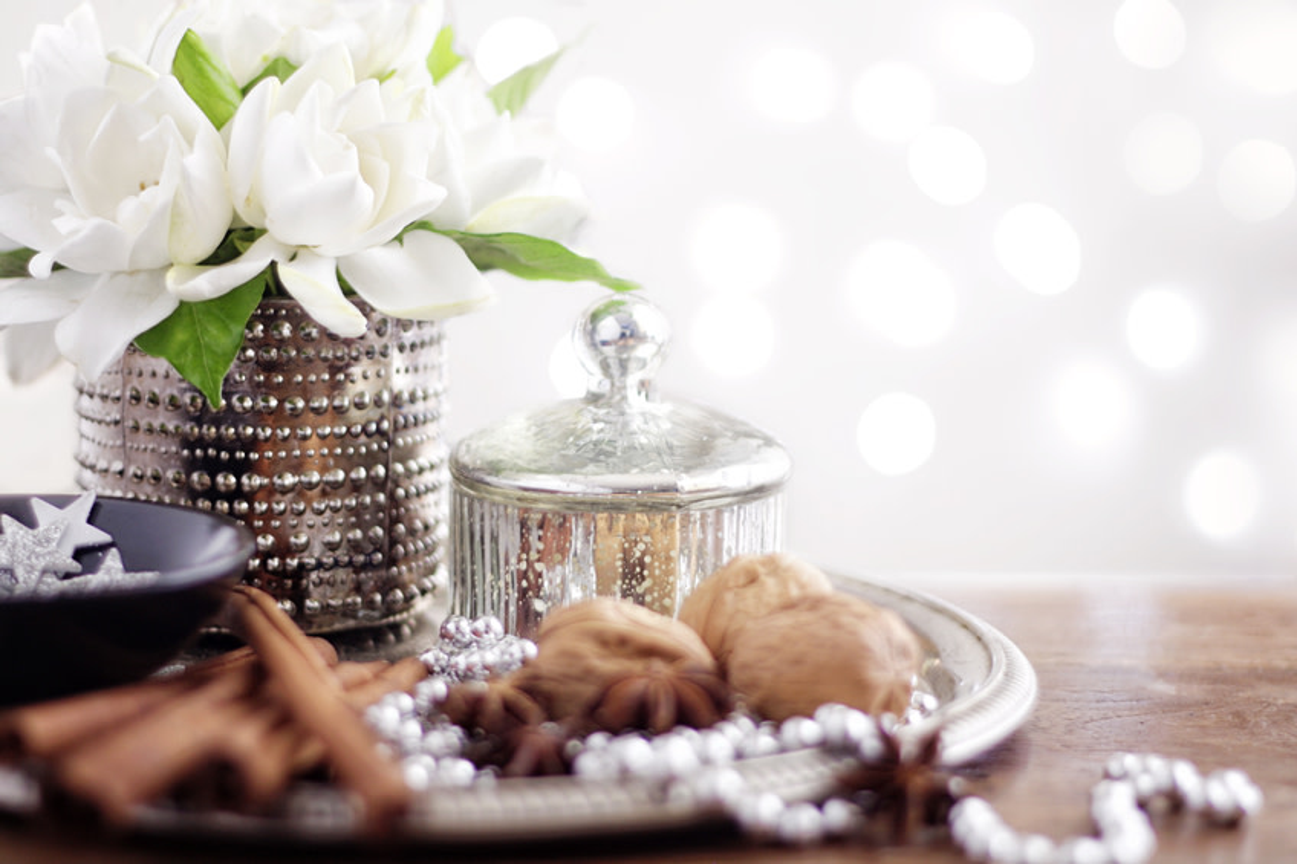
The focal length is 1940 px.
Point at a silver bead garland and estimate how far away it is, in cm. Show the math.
Pixel: (757, 739)
Edges: (372, 708), (1253, 812)
Size in pixels = √((1253 - 372)² + (812 - 708)²) = 887 px
Physical size ≈ 18.0 cm
Distance = focal length × physical size / size in pixels = 1940 × 18.0 / 887 = 39.4 cm
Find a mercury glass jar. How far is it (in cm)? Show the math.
Pixel: (609, 487)
Edges: (453, 560), (750, 425)
Size in pixels = √((750 - 453)² + (560 - 425)²) = 326 px
Physical size ≈ 8.3 cm
Distance = focal length × physical size / size in pixels = 1940 × 8.3 / 326 = 49.4 cm
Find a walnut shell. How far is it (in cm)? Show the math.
Pixel: (603, 653)
Edges: (511, 678), (692, 630)
Size in pixels = √((692 - 511)² + (678 - 630)²) = 187 px
Physical size ≈ 4.1 cm
Distance = focal length × physical size / size in pixels = 1940 × 4.1 / 187 = 42.5 cm
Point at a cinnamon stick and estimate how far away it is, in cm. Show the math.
Pixel: (323, 705)
Edges: (237, 586), (396, 815)
Size in pixels = √((396 - 237)² + (815 - 586)²) = 279 px
Physical size ≈ 5.6 cm
Distance = focal length × physical size / size in pixels = 1940 × 5.6 / 279 = 38.9 cm
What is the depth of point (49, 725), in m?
0.37
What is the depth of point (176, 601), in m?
0.40
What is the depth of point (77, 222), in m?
0.45
